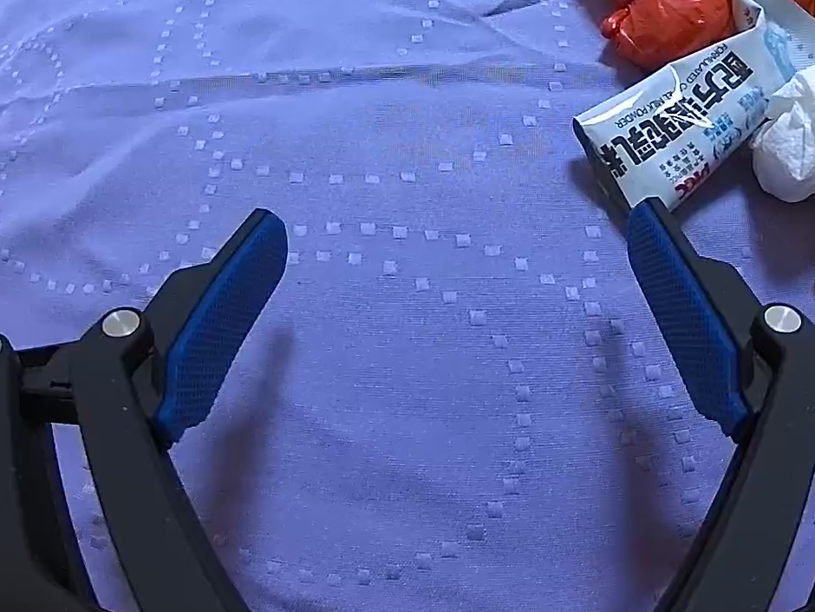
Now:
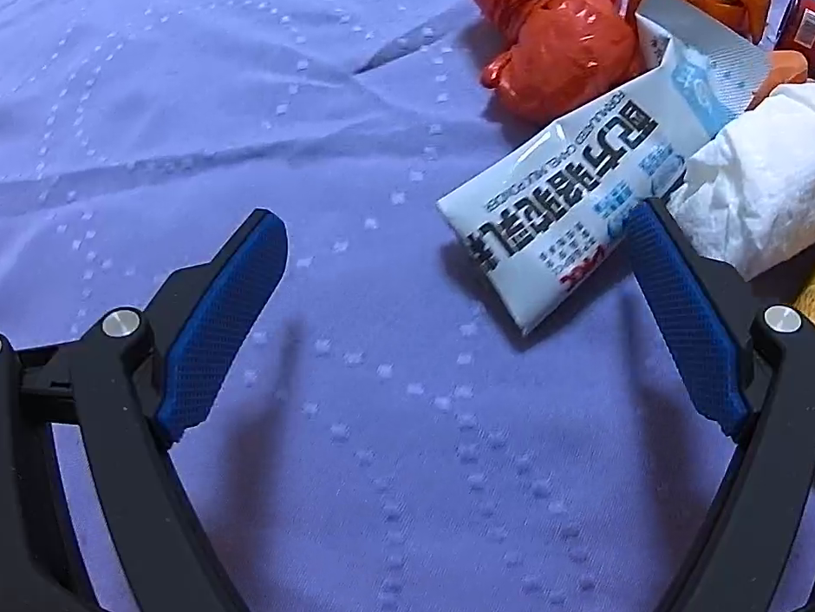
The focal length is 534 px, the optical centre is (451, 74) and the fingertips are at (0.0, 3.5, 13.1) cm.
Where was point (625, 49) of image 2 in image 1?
[723, 15]
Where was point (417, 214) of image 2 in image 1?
[547, 134]
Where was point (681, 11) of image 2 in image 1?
out of view
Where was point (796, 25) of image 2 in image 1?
out of view
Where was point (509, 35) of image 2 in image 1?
out of view
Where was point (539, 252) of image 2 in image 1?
[659, 163]
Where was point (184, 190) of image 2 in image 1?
[322, 101]
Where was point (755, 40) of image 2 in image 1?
out of view
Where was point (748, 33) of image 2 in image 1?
out of view
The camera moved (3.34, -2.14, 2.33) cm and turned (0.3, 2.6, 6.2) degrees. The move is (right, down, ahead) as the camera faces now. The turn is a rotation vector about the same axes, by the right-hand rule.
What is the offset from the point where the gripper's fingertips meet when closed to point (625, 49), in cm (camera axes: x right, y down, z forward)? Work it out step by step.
Same point in image 1: (723, 15)
Lens distortion: too large to triangulate
Depth by eye ≈ 14.2 cm
Right of the camera ≈ 4.8 cm
Down from the camera ≈ -0.7 cm
From the fingertips = (right, down, depth) - fingertips = (4.8, -0.7, 14.2) - (0.0, 3.5, 13.1) = (4.8, -4.2, 1.1) cm
If I closed now, would that point be between the fingertips? no
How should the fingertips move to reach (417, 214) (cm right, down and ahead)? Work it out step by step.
Same point in image 1: (547, 134)
Lens distortion: small
Without the rotation = (547, 134) rotated by (-0.3, -2.6, -6.2) degrees = (528, 127)
Parallax in x = 528 - 417 = 111 px
Pixels from centre = 528 - 451 = 77 px
Depth = (focal length × move right - pixels from centre × move ahead) / parallax = (534 × 3.34 - 77 × 2.33) / 111 = (1783.56 - 179.41) / 111 = 1604.15 / 111 = 14.5 cm
Right of the camera = (x - centre x) × depth / focal length = (417 - 451) × 14.5 / 534 = -0.9 cm
Down from the camera = (y - centre y) × depth / focal length = (214 - 74) × 14.5 / 534 = 3.8 cm
From the fingertips = (right, down, depth) - fingertips = (-0.9, 3.8, 14.5) - (0.0, 3.5, 13.1) = (-0.9, 0.3, 1.4) cm
If I closed now, would that point be between the fingertips? maybe
